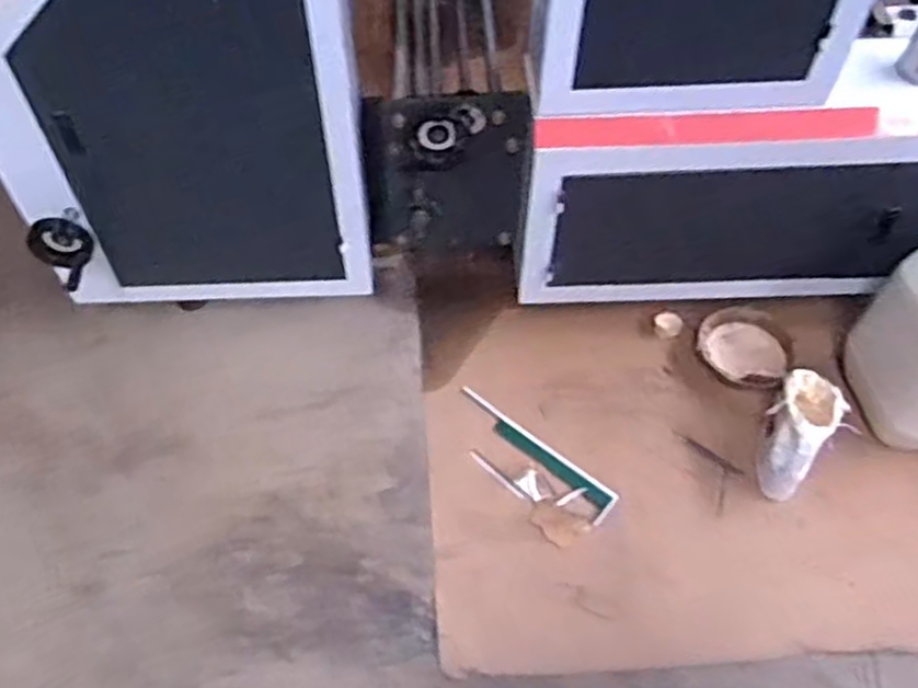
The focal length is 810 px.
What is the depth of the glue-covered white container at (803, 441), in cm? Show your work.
Opposite edges: (841, 389), (756, 480)
Physical span ≈ 25.6 cm
Span in pixels = √((841 − 756)² + (480 − 389)²) = 125 px
Depth = focal length × physical span ÷ span in pixels = 810 × 25.6 ÷ 125 = 165.9 cm
